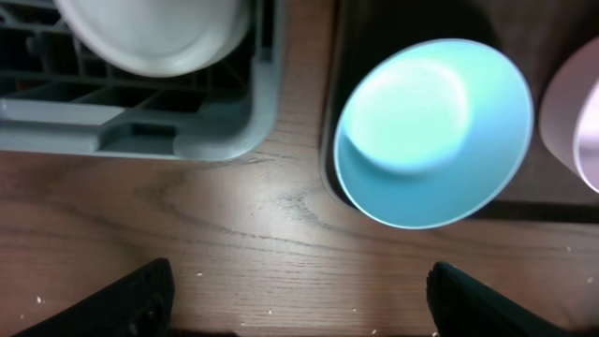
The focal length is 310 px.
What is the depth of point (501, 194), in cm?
25.4
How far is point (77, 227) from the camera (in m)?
0.244
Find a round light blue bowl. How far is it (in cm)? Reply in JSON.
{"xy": [413, 200], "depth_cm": 22.3}
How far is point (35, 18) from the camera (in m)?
0.176
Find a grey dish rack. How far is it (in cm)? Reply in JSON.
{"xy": [81, 108], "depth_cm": 14.3}
